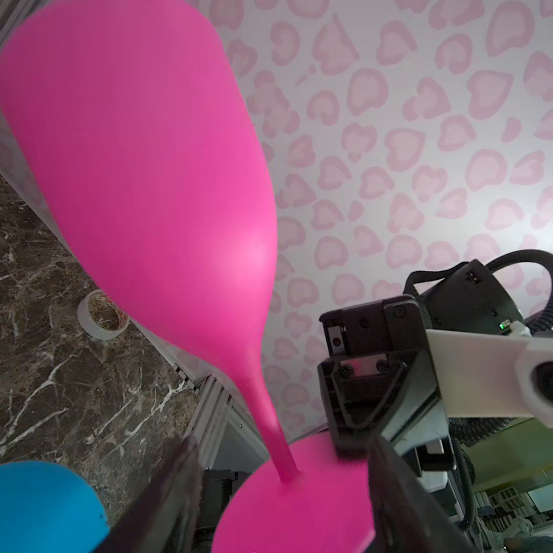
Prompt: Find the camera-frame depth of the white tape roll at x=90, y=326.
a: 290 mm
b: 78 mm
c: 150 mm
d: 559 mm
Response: d

